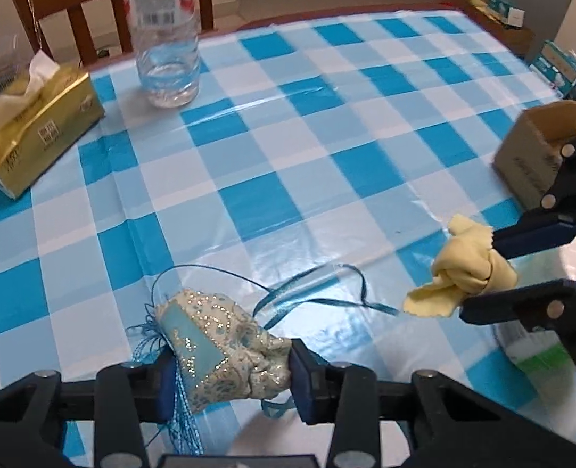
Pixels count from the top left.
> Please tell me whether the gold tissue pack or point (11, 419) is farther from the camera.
That would be the gold tissue pack.
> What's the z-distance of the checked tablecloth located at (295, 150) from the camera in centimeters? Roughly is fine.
Estimated at 37 centimeters.
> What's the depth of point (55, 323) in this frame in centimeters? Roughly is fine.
Close to 26 centimeters.
